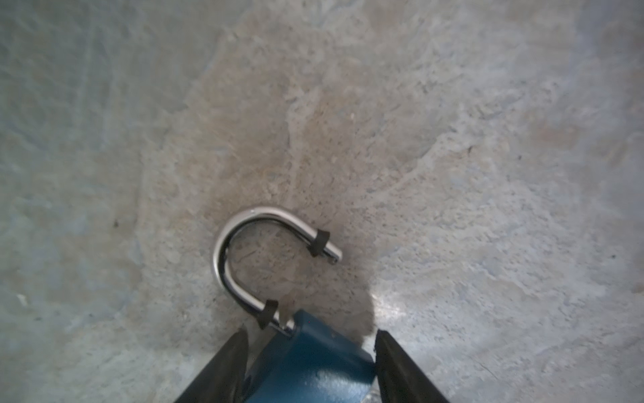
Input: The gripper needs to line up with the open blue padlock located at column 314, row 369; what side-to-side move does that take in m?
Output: 0.002 meters right
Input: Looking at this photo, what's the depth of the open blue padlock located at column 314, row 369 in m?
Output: approximately 0.081 meters
